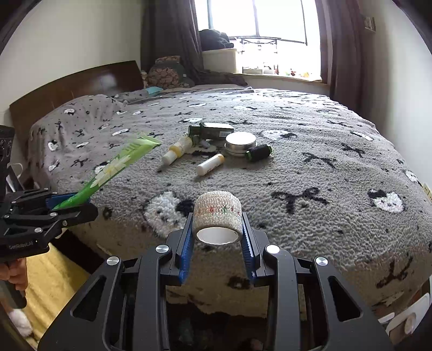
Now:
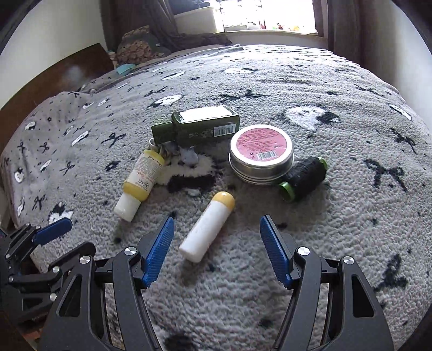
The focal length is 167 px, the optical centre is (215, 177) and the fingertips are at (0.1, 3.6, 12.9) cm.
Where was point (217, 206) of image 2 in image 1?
[215, 157]
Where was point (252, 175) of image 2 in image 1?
[234, 150]
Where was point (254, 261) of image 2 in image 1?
[229, 176]
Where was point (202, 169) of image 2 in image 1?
[210, 149]
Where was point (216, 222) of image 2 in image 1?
[214, 162]
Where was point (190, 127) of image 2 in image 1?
[208, 129]
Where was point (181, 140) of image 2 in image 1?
[202, 135]
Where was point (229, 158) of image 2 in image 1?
[225, 145]
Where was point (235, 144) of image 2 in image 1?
[229, 137]
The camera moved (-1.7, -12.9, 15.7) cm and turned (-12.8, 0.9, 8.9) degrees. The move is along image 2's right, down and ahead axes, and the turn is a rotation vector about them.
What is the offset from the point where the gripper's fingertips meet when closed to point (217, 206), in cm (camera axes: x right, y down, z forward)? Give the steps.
Same point in image 1: (215, 157)
Lens distortion: small
With the camera's turn undone = (215, 157) rotated by (12.8, -0.9, -8.9) degrees = (206, 118)
Parallax in y = 118 − 206 = -88 px
Pixels from centre = 118 − 177 = -59 px
Depth = (focal length × move down − pixels from centre × move ahead) ÷ parallax = (167 × (-12.9) − (-59) × 15.7) ÷ (-88) = (-2154.3 − (-926.3)) ÷ (-88) = -1228 ÷ (-88) = 14.0 cm
Right of the camera = (x − centre x) × depth ÷ focal length = (217 − 215) × 14.0 ÷ 167 = 0.2 cm
Down from the camera = (y − centre y) × depth ÷ focal length = (206 − 177) × 14.0 ÷ 167 = 2.4 cm
Offset = (right, down, depth) − fingertips = (0.2, 2.4, 14.0) − (0.1, 3.6, 12.9) = (0.1, -1.2, 1.1) cm
Is that point where the fingertips would close? maybe
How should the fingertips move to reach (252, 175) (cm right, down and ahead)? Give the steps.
Same point in image 1: (234, 150)
Lens distortion: small
With the camera's turn undone = (234, 150) rotated by (12.8, -0.9, -8.9) degrees = (225, 107)
Parallax in y = 107 − 175 = -68 px
Pixels from centre = 107 − 177 = -70 px
Depth = (focal length × move down − pixels from centre × move ahead) ÷ parallax = (167 × (-12.9) − (-70) × 15.7) ÷ (-68) = (-2154.3 − (-1099)) ÷ (-68) = -1055.3 ÷ (-68) = 15.5 cm
Right of the camera = (x − centre x) × depth ÷ focal length = (252 − 215) × 15.5 ÷ 167 = 3.4 cm
Down from the camera = (y − centre y) × depth ÷ focal length = (175 − 177) × 15.5 ÷ 167 = -0.2 cm
Offset = (right, down, depth) − fingertips = (3.4, -0.2, 15.5) − (0.1, 3.6, 12.9) = (3.3, -3.8, 2.6) cm
Is that point where the fingertips would close? no
